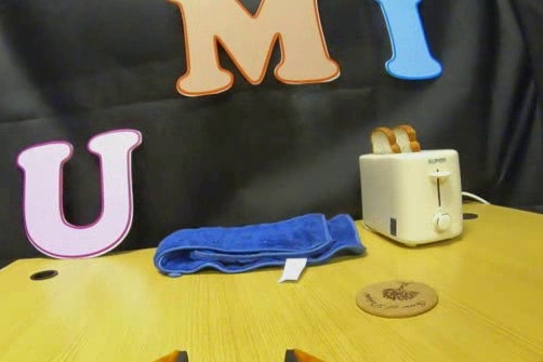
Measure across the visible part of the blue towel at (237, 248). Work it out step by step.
True span ≈ 34.8 cm
Endpoints: (155, 258), (357, 234)
Apparent span = √((357 − 155)² + (258 − 234)²) = 203 px
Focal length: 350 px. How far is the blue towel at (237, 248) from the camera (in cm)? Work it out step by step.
Distance = focal length × true span / apparent span = 350 × 34.8 / 203 = 60.0 cm
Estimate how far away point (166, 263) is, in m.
0.536
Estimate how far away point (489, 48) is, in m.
0.665
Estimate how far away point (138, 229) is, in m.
0.725
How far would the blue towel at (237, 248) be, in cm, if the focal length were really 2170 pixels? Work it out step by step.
Distance = focal length × true span / apparent span = 2170 × 34.8 / 203 = 372.0 cm
